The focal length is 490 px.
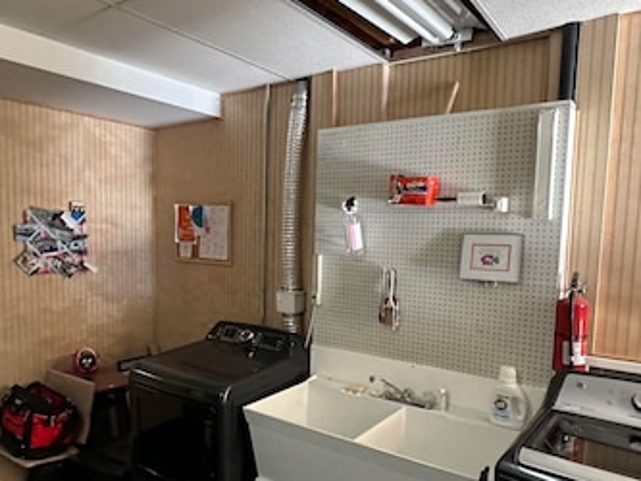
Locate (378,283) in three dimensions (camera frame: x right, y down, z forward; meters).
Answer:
(0.27, 0.22, 2.29)

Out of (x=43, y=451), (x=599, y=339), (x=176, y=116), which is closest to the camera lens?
(x=599, y=339)

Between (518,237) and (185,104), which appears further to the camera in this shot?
(185,104)

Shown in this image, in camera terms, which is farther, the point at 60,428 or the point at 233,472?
the point at 60,428

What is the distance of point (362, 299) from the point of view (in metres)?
2.33

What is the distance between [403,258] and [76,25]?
1.74m

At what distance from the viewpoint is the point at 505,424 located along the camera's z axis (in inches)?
73.4

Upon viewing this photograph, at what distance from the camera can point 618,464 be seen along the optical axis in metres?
1.28

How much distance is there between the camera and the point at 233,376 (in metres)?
2.17

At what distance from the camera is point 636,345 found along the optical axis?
5.94ft

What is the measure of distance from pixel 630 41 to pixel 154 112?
8.00ft

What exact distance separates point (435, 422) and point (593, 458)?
75cm

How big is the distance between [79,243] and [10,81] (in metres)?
1.04

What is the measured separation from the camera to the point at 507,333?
1947 mm

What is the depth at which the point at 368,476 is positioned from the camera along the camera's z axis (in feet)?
5.54

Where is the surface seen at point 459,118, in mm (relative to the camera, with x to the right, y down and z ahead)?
(566, -488, 2062)

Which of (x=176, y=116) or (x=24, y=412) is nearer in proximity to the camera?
(x=24, y=412)

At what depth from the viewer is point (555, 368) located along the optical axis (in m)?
1.82

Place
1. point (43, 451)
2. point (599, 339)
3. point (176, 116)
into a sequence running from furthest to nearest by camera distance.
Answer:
point (176, 116), point (43, 451), point (599, 339)

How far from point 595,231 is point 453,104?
2.70ft

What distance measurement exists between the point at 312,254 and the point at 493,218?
101cm

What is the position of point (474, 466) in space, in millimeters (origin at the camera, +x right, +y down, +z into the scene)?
(599, 892, 1848)

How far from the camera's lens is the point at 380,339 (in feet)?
7.44
